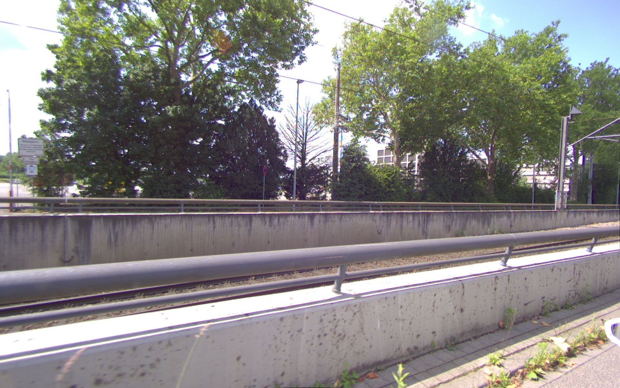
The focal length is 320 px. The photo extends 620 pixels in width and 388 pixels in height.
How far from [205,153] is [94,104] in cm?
613

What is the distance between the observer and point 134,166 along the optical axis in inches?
798

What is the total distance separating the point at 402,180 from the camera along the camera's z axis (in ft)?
93.4

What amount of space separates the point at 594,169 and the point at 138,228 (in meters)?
64.7

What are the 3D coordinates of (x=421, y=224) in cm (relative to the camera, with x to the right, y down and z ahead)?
(496, 121, 1440)

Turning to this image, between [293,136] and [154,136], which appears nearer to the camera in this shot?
[154,136]

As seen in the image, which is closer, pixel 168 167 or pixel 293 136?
pixel 168 167

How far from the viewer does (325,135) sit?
25.2m

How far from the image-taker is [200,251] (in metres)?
9.41

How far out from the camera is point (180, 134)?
1872cm

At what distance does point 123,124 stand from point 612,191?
72.0 meters

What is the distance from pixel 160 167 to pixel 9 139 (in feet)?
21.4

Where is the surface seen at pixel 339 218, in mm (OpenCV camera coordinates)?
(1005, 803, 11939)

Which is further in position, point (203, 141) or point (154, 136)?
point (203, 141)

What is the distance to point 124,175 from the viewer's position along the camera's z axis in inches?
709

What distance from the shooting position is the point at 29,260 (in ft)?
24.5

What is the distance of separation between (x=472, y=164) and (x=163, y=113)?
28646 mm

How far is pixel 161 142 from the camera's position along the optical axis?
19022 mm

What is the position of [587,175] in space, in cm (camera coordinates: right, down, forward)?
(4134, -308, 4773)

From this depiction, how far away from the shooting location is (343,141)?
24.0m

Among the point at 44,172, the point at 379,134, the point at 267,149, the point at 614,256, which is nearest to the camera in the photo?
the point at 614,256

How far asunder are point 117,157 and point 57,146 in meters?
2.85

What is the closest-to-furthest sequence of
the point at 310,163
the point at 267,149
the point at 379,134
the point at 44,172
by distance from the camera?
1. the point at 44,172
2. the point at 267,149
3. the point at 310,163
4. the point at 379,134
